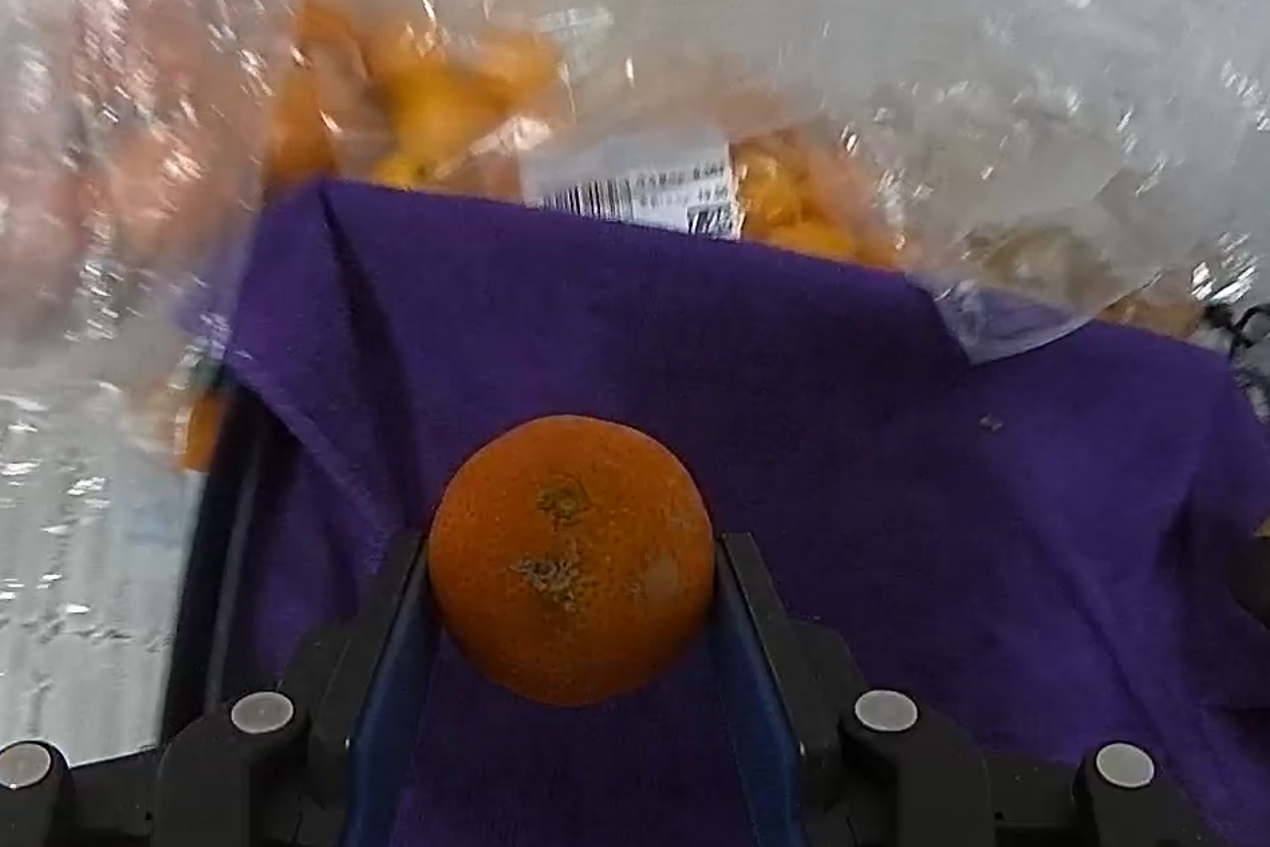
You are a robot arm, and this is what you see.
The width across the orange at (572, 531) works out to four centimetres.
